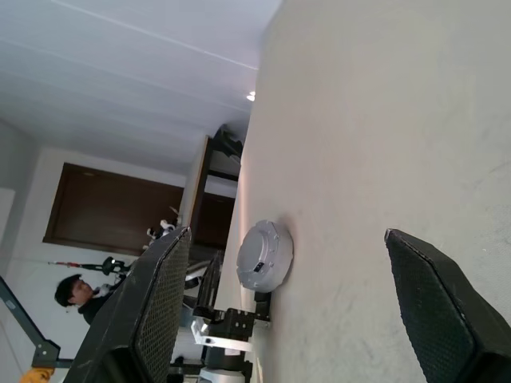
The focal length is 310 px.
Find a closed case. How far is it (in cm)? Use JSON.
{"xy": [265, 255], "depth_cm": 37.4}
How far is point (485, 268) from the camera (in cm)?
15.3
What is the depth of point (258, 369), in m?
0.382
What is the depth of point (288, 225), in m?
0.397
